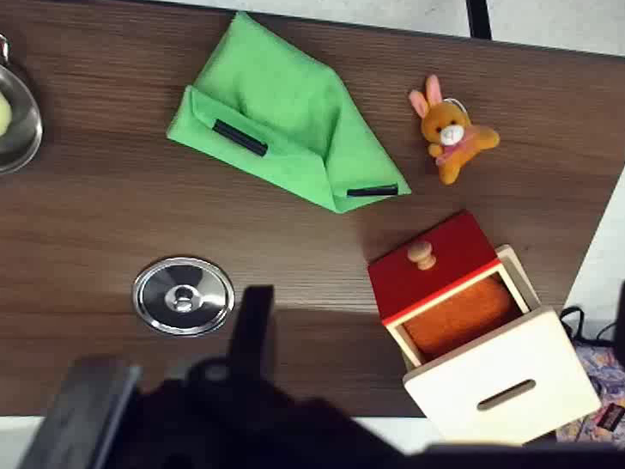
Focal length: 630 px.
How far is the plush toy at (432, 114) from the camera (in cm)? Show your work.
Actual size ≈ 7.5 cm
Endpoints: (412, 90), (471, 159)
Size in the image = √((471 - 412)² + (159 - 90)²) = 91 px
Distance = focal length · actual size / size in the image = 630 · 7.5 / 91 = 51.9 cm
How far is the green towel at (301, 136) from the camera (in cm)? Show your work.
Actual size ≈ 17.3 cm
Endpoints: (201, 72), (380, 187)
Size in the image = √((380 - 201)² + (187 - 72)²) = 213 px
Distance = focal length · actual size / size in the image = 630 · 17.3 / 213 = 51.2 cm
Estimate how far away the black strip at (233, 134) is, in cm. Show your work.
Actual size ≈ 4.6 cm
Endpoints: (214, 124), (266, 152)
Size in the image = √((266 - 214)² + (152 - 124)²) = 59 px
Distance = focal length · actual size / size in the image = 630 · 4.6 / 59 = 49.1 cm
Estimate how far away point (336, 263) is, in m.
0.62
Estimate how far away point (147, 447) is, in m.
0.11
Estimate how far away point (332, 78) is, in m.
0.49
